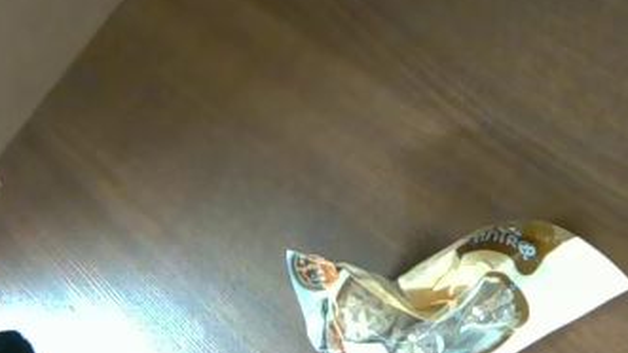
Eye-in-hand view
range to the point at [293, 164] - 50 cm
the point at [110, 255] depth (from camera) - 54 cm
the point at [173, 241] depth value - 52 cm
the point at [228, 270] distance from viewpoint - 50 cm
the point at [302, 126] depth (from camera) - 51 cm
